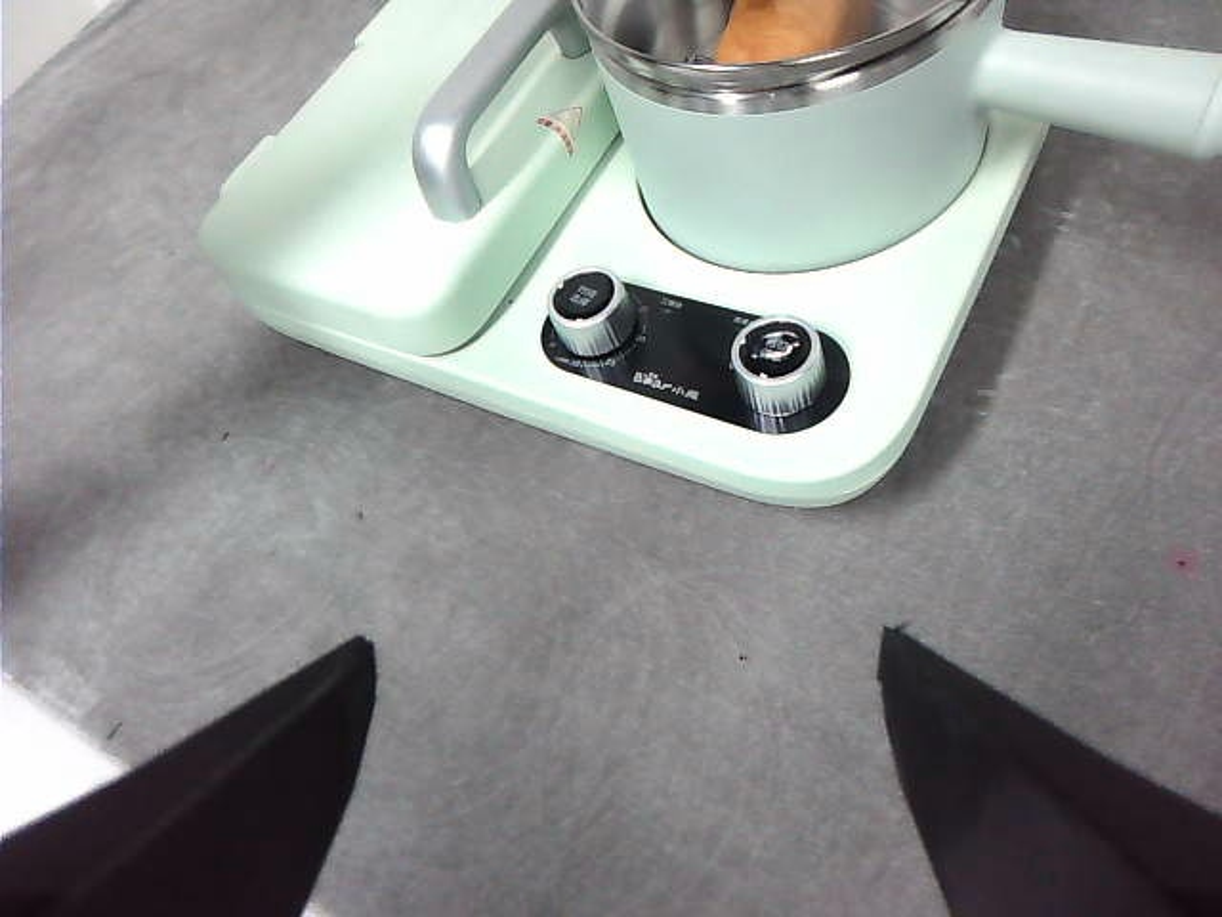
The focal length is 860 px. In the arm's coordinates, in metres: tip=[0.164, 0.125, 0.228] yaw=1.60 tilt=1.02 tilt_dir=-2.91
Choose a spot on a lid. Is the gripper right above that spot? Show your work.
Lid: pixel (669, 67)
Spot straight below the gripper: (822, 896)
Offset right in the image: about -0.002 m
Offset up in the image: about 0.231 m
Image right, in the arm's axes = (cos(yaw), sin(yaw)) = (cos(1.60), sin(1.60)) = (-0.029, 1.000)
Image up, in the arm's axes = (-sin(yaw), cos(yaw)) = (-1.000, -0.029)
Move = offset right * image right + offset up * image up = -0.002 * (-0.029, 1.000) + 0.231 * (-1.000, -0.029) = (-0.231, -0.009) m
New position = tip + move = (0.164, 0.125) + (-0.231, -0.009) = (-0.067, 0.116) m
Distance to move = sqrt((-0.231)^2 + (-0.009)^2) = 0.231 m
Lined up (within 0.02 m)? 0.231 >= 0.02, so no
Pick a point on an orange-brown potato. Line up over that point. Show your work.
Orange-brown potato: pixel (766, 29)
Spot straight below the gripper: (822, 896)
Offset right in the image: about 0.032 m (as if seen from straight overhead; perspective puts the point's pixel left of the landing spot)
Offset up in the image: about 0.261 m
Image right, in the arm's axes = (cos(yaw), sin(yaw)) = (cos(1.60), sin(1.60)) = (-0.029, 1.000)
Image up, in the arm's axes = (-sin(yaw), cos(yaw)) = (-1.000, -0.029)
Move = offset right * image right + offset up * image up = 0.032 * (-0.029, 1.000) + 0.261 * (-1.000, -0.029) = (-0.262, 0.024) m
New position = tip + move = (0.164, 0.125) + (-0.262, 0.024) = (-0.098, 0.149) m
Distance to move = sqrt((-0.262)^2 + 0.024^2) = 0.263 m
Lined up before moving (within 0.02 m)? 0.263 >= 0.02, so no
